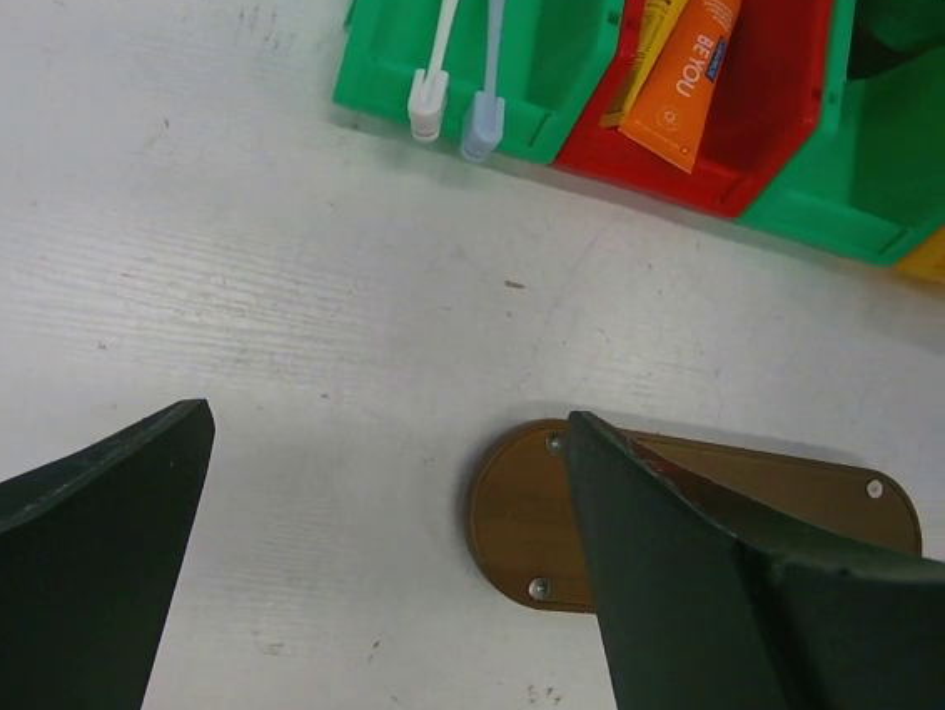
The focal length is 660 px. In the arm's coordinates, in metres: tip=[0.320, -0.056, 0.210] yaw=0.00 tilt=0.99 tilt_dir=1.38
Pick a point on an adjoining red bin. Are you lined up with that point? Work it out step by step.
Adjoining red bin: at (768, 96)
Going straight down, the gripper lands at: (293, 404)
Error right in the picture ≈ 0.249 m
Error up in the picture ≈ 0.173 m
Picture right, in the arm's axes = (cos(yaw), sin(yaw)) = (cos(0.00), sin(0.00)) = (1.000, 0.000)
Picture up, in the arm's axes = (-sin(yaw), cos(yaw)) = (0.000, 1.000)
Move = error right · picture right + error up · picture up = 0.249 · (1.000, 0.000) + 0.173 · (0.000, 1.000) = (0.249, 0.173) m
New position = tip + move = (0.320, -0.056) + (0.249, 0.173) = (0.569, 0.117) m
Distance to move = √(0.249² + 0.173²) = 0.303 m
Lined up (within 0.02 m)? 0.303 ≥ 0.02, so no
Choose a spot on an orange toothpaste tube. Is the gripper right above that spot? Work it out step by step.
Orange toothpaste tube: at (665, 121)
Going straight down, the gripper lands at: (293, 404)
Error right in the picture ≈ 0.187 m
Error up in the picture ≈ 0.154 m
Picture right, in the arm's axes = (cos(yaw), sin(yaw)) = (cos(0.00), sin(0.00)) = (1.000, 0.000)
Picture up, in the arm's axes = (-sin(yaw), cos(yaw)) = (0.000, 1.000)
Move = error right · picture right + error up · picture up = 0.187 · (1.000, 0.000) + 0.154 · (0.000, 1.000) = (0.187, 0.154) m
New position = tip + move = (0.320, -0.056) + (0.187, 0.154) = (0.507, 0.098) m
Distance to move = √(0.187² + 0.154²) = 0.242 m
Lined up (within 0.02 m)? 0.242 ≥ 0.02, so no
